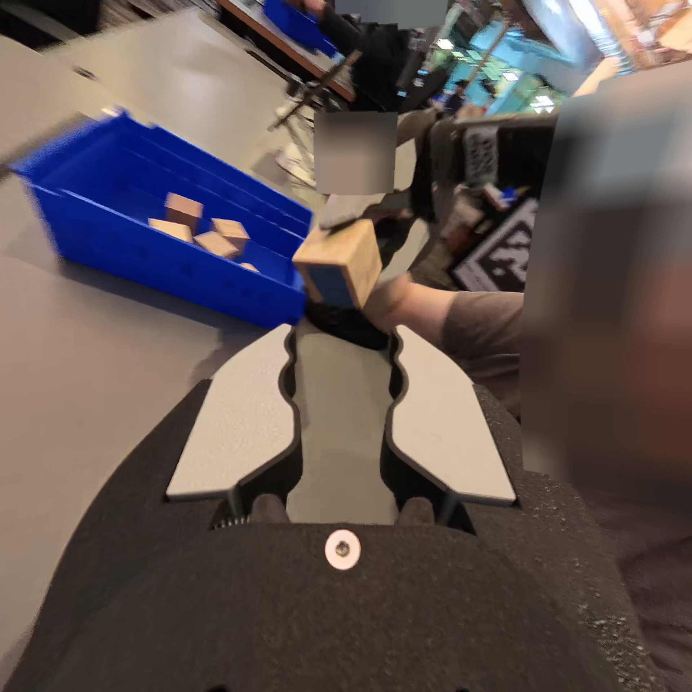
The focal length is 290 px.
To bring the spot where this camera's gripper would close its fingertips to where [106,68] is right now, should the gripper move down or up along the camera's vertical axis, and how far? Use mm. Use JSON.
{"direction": "up", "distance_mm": 608}

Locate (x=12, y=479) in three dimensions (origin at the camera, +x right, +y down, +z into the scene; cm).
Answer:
(-25.4, 10.2, 22.1)

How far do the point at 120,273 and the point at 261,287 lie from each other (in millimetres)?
167

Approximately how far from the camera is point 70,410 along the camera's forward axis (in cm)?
26.2

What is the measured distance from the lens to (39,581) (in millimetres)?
202

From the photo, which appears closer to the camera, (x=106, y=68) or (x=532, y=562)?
(x=532, y=562)

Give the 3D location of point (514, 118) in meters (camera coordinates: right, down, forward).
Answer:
(0.114, -0.154, 0.196)

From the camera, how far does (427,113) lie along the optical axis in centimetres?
19.8

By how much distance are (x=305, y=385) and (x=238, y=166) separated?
2.008 feet

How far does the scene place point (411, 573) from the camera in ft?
0.154

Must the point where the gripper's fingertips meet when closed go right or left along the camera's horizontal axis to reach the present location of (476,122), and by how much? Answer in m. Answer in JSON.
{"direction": "right", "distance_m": 0.098}

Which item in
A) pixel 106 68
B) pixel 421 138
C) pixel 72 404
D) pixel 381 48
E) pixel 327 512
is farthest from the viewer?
pixel 381 48

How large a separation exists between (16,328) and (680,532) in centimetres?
62.0

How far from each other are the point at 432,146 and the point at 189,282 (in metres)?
0.305

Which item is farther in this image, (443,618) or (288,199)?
(288,199)

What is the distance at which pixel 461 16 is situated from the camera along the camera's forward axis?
4871 millimetres

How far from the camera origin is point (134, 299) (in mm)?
351

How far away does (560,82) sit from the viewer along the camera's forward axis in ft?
15.847

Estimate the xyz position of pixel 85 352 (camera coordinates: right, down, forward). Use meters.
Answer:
(-0.263, 0.007, 0.293)

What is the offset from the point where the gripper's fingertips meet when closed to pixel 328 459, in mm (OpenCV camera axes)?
(-21, 152, 224)

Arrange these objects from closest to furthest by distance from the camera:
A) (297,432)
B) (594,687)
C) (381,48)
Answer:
(594,687), (297,432), (381,48)

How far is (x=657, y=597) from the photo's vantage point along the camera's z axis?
0.767ft

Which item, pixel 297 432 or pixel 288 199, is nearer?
pixel 297 432

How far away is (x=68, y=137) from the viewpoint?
306 millimetres

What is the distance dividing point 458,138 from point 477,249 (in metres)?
0.666

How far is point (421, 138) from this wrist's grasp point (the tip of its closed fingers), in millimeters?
155

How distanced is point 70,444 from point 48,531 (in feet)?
0.212
